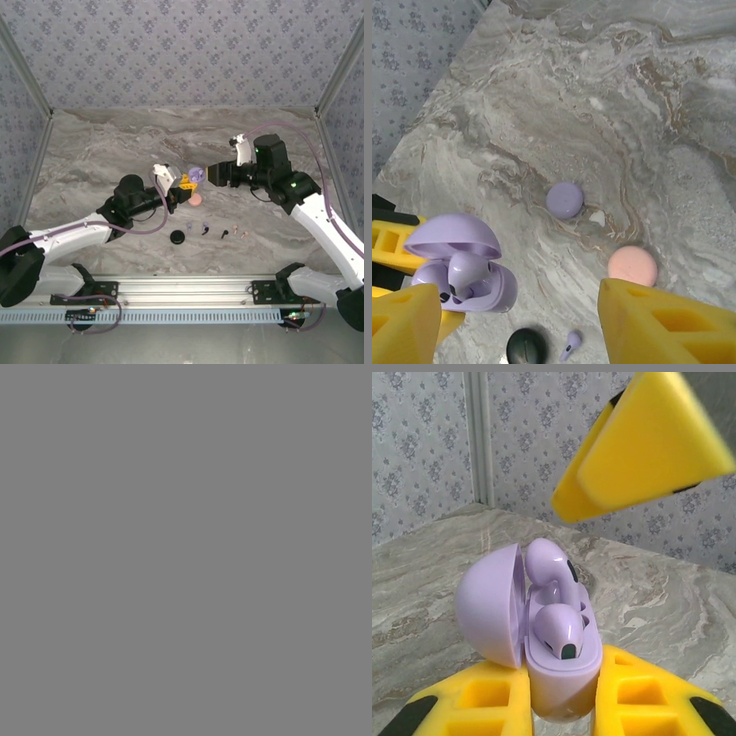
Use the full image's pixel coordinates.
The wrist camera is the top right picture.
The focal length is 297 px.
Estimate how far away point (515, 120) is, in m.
0.518
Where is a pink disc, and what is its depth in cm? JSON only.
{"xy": [632, 266], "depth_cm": 30.5}
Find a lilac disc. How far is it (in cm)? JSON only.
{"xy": [565, 200], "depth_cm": 37.8}
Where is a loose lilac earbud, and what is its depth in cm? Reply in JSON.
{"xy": [572, 344], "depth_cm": 31.8}
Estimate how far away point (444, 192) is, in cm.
53.8
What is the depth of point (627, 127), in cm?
39.7
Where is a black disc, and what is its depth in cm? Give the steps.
Pixel: (526, 350)
Edges: (506, 345), (546, 345)
Span in pixels = 546 − 506 = 40 px
True span ≈ 4.6 cm
Distance = focal length × true span ÷ span in pixels = 297 × 4.6 ÷ 40 = 34.2 cm
